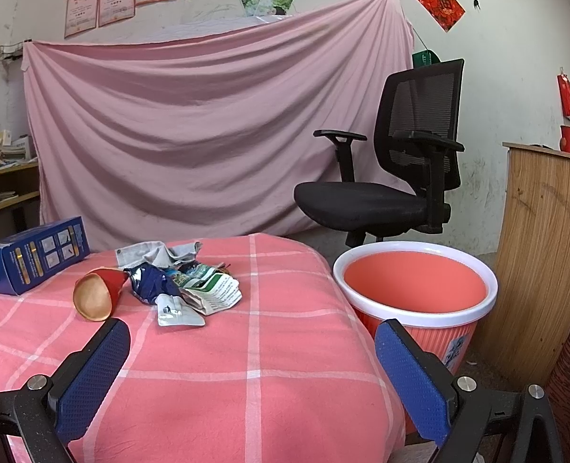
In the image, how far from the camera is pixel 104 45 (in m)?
0.916

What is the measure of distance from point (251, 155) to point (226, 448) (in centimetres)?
117.2

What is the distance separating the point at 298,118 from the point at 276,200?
376 millimetres

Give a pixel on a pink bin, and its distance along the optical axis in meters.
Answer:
[414, 293], 0.533 meters

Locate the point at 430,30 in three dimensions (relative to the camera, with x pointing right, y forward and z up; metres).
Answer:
(0.863, 1.199, 1.121)

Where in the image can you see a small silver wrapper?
[177, 315]

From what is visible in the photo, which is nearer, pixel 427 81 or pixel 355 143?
pixel 427 81

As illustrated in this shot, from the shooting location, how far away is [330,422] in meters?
0.154

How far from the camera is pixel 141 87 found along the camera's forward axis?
1037 millimetres

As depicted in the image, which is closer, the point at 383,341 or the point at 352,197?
the point at 383,341

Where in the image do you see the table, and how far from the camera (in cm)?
(252, 393), 17.3 cm

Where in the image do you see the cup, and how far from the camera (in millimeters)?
(98, 293), 255 millimeters

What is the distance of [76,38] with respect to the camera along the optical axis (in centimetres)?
92.6

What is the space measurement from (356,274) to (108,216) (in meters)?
1.092

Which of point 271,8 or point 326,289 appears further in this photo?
point 271,8

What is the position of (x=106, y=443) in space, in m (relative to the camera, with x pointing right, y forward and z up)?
(-0.103, 0.116, -0.130)

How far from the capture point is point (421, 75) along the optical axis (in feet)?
2.981

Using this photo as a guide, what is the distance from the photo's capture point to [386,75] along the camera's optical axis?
118.0cm

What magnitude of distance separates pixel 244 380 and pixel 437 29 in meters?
1.867

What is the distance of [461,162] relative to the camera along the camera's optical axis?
1440 mm

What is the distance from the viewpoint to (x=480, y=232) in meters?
1.605
